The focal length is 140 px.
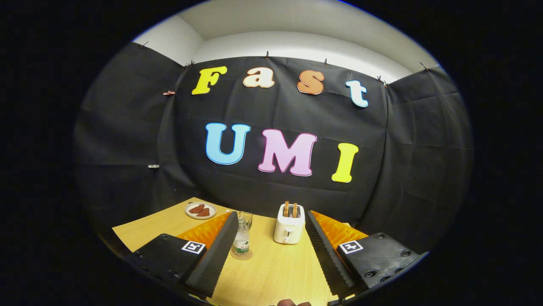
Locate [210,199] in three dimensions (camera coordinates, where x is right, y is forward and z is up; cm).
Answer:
(-48.8, 94.1, -35.6)

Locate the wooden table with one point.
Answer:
(275, 267)

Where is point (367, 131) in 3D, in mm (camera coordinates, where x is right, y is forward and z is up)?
(645, 799, 214)

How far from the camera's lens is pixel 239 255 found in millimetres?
409

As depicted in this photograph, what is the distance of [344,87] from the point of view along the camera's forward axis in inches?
31.11

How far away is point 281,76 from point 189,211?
3.889ft

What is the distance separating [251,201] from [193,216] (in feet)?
1.316

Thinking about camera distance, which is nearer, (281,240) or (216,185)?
(281,240)

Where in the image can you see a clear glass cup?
(246, 218)

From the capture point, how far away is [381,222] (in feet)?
2.314

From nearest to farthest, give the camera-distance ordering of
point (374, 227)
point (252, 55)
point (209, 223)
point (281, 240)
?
point (209, 223)
point (281, 240)
point (374, 227)
point (252, 55)

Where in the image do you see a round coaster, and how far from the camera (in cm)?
(241, 257), 40.6 cm

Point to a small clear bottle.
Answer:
[241, 238]

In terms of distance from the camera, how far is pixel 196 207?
0.741 meters

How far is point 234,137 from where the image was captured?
870 millimetres

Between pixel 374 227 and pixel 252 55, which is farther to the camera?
pixel 252 55

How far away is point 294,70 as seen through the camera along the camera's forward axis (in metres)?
0.809

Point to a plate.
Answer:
(200, 210)

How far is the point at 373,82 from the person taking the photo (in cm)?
75.5

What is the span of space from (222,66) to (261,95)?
536 millimetres

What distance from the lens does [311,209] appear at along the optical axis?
2.786 ft

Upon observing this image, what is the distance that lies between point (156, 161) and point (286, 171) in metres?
1.100

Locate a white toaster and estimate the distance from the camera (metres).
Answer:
(289, 223), 0.513 metres
